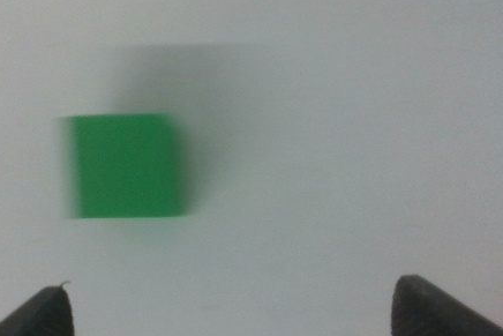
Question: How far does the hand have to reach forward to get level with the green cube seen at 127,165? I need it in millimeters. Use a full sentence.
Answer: The forward offset of the green cube seen at 127,165 from the gripper's fingertips along the tool axis is 128 millimeters.

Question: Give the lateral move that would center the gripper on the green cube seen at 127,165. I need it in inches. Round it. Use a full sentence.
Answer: The lateral shift required before the jaws line up with the green cube seen at 127,165 is 2 inches to the left.

